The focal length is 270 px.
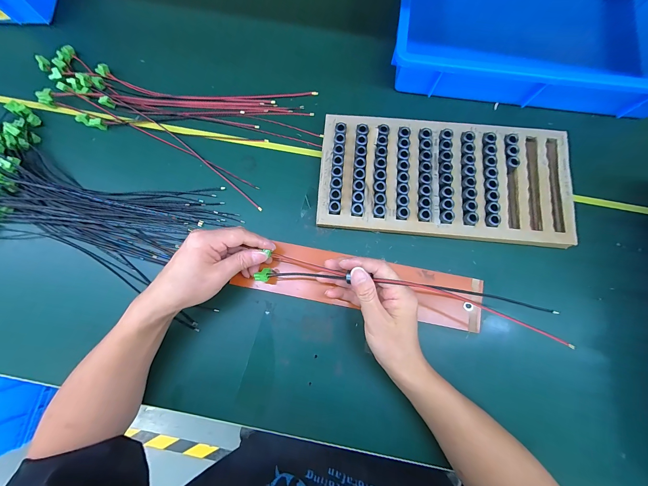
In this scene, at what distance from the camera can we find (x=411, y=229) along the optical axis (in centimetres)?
38.4

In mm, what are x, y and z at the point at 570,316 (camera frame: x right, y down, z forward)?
(345, 103, 383)

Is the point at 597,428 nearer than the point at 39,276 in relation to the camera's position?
Yes

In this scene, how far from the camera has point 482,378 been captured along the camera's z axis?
0.36 m

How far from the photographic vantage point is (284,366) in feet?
1.22

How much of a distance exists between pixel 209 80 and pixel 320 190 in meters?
0.28

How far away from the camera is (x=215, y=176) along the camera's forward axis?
1.388ft

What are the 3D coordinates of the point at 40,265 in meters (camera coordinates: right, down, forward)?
(-0.433, 0.034, 0.418)

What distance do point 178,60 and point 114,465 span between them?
57.4 centimetres

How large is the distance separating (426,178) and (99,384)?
46.6cm

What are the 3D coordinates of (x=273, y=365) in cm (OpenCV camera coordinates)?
(-6.8, 16.5, 36.8)

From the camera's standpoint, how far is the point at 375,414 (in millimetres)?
353

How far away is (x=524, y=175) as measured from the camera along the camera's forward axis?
1.278 feet

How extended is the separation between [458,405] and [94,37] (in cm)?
78.4

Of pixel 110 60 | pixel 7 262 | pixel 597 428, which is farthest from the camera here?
pixel 110 60

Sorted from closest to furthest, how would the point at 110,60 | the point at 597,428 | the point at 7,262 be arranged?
the point at 597,428
the point at 7,262
the point at 110,60

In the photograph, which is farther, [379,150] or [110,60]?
[110,60]

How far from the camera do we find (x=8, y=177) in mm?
402

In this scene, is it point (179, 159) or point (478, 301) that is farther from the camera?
point (179, 159)

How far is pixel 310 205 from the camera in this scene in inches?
16.40

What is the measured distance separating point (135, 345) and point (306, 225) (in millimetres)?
254

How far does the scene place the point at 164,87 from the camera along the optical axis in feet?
1.53

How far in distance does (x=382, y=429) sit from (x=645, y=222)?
47.8cm
